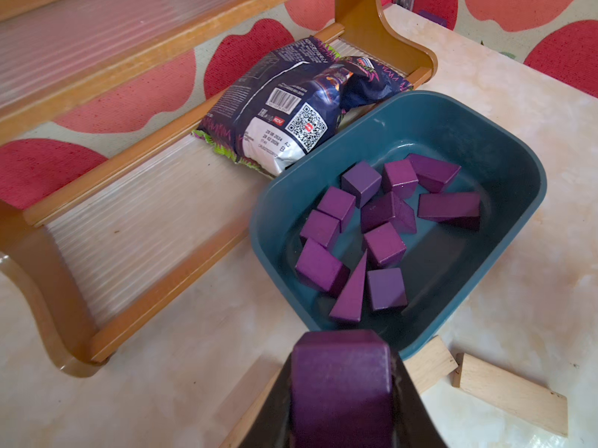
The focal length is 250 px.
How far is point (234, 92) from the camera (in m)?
0.288
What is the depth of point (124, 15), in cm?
16.8
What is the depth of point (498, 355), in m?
0.212
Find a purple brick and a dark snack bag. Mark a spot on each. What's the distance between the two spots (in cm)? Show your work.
Purple brick: at (341, 380), depth: about 7.0 cm
Dark snack bag: at (277, 114), depth: about 24.2 cm
Offset in the image plane: about 14.8 cm
Depth offset = 24.2 - 7.0 = 17.2 cm
Distance = sqrt(offset in the image plane^2 + depth offset^2) = sqrt(14.8^2 + 17.2^2) = 22.7 cm
